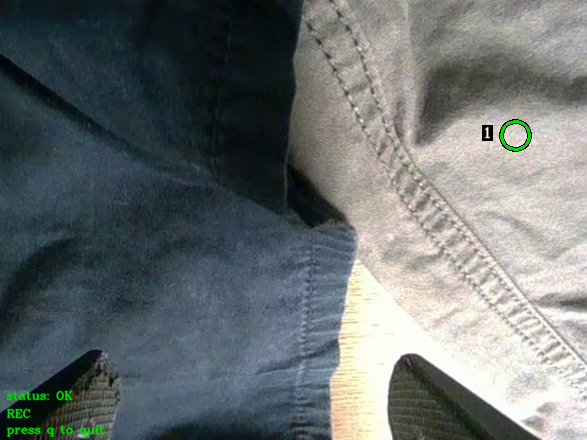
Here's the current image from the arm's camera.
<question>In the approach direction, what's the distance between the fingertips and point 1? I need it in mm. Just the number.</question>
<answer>35</answer>
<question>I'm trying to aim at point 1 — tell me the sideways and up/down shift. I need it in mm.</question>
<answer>right by 62, then up by 40</answer>
